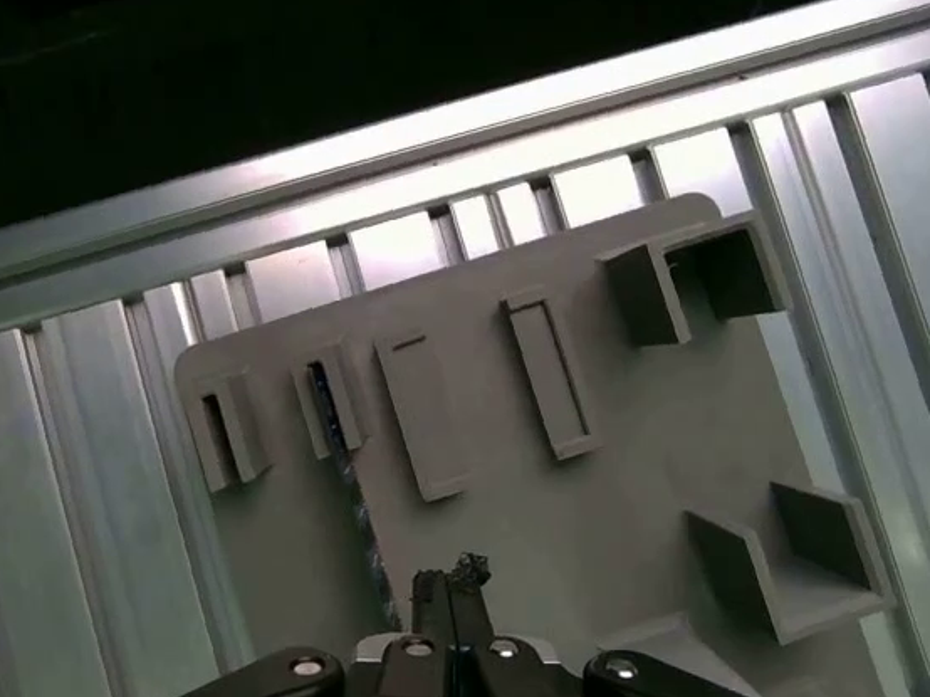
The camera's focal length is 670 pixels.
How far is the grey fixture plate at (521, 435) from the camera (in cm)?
23.9
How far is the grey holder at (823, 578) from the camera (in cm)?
20.7
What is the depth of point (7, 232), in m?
0.242
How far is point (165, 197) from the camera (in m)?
0.243
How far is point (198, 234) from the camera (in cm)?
24.5
